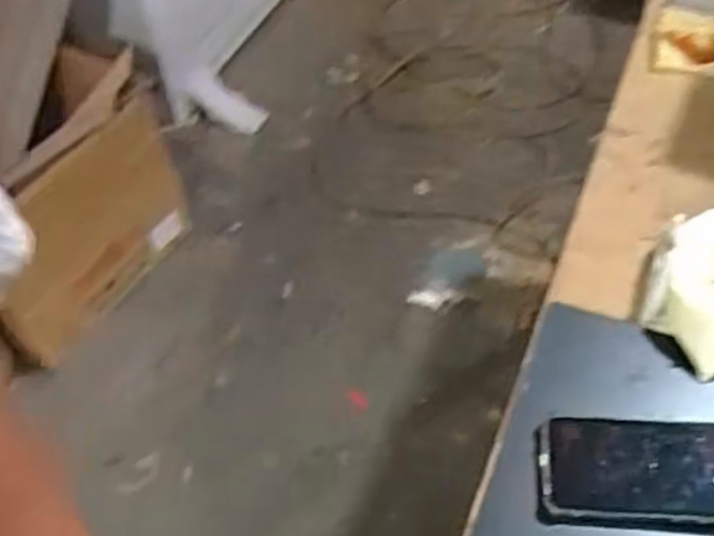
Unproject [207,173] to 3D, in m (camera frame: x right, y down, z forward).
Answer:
(-0.336, -0.213, 2.018)

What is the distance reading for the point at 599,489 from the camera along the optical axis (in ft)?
1.85

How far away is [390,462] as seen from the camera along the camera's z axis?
1500mm

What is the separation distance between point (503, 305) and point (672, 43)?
829 mm

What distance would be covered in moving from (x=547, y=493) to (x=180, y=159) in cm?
162.4

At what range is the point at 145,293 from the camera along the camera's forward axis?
1.74 metres

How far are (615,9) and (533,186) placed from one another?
58.5 centimetres

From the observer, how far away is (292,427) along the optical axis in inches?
61.51

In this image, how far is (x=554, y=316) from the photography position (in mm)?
675

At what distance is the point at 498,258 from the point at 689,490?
120.2 centimetres

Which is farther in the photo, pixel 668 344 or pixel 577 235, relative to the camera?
pixel 577 235

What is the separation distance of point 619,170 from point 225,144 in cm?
140.1

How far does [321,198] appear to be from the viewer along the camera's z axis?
1943mm

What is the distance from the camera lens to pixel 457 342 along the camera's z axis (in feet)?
5.28

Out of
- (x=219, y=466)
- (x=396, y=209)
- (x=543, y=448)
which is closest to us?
(x=543, y=448)

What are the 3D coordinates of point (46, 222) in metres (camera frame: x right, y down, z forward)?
(-0.494, -0.072, 1.446)

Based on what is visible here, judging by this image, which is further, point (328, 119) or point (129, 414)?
point (328, 119)

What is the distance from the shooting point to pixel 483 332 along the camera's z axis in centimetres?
161.3

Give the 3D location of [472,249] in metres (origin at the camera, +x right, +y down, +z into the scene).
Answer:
(0.244, -0.039, 1.781)

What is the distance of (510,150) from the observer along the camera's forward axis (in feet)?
6.19

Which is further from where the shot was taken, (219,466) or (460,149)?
(460,149)

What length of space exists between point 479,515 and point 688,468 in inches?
5.92

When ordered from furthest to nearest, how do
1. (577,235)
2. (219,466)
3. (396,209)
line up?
(396,209), (219,466), (577,235)
